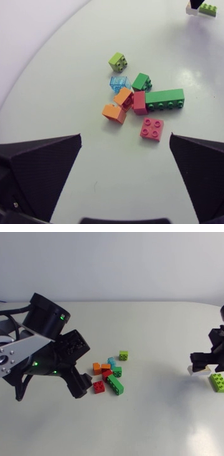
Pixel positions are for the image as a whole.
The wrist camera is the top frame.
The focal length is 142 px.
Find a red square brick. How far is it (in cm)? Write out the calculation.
Pixel: (153, 129)
Endpoints: (149, 139), (154, 119)
Span in the image = sqrt((154 - 149)^2 + (139 - 119)^2) = 21 px
Physical span: about 3.2 cm
Distance = focal length * physical span / span in the image = 142 * 3.2 / 21 = 21.6 cm
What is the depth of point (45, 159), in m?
0.064
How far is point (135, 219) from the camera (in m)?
0.173
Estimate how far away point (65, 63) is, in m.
0.392
